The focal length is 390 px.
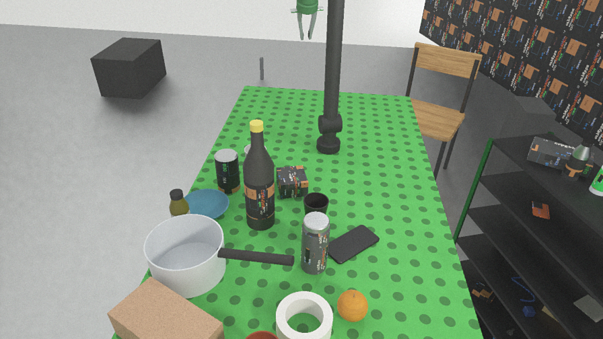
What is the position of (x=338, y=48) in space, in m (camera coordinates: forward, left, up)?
(1.144, -0.110, 0.357)

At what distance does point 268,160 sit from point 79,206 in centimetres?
199.7

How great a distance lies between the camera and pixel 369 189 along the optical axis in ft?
3.843

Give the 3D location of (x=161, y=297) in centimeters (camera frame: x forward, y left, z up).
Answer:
(76.2, 27.6, -25.2)

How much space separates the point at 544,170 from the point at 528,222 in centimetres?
19.0

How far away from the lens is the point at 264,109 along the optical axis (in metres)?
1.577

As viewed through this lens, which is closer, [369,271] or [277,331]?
[277,331]

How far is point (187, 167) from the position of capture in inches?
109.31

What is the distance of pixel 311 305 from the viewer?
80.1cm

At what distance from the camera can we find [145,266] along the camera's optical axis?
204.6 centimetres

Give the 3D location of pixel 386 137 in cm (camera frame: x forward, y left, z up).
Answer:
(142.2, -31.2, 11.7)

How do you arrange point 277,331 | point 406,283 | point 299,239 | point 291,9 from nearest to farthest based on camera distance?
point 277,331
point 406,283
point 299,239
point 291,9

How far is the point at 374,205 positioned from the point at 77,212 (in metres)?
2.023

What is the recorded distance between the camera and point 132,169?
2.738 m

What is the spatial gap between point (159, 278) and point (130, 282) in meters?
1.318

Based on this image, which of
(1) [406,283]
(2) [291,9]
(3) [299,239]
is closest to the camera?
(1) [406,283]

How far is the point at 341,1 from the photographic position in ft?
3.535

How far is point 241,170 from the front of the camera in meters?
1.231

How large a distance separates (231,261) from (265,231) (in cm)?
12.5

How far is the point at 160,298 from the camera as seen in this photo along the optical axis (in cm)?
76.0

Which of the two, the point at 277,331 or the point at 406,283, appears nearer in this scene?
the point at 277,331

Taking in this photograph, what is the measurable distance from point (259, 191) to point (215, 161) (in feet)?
0.683
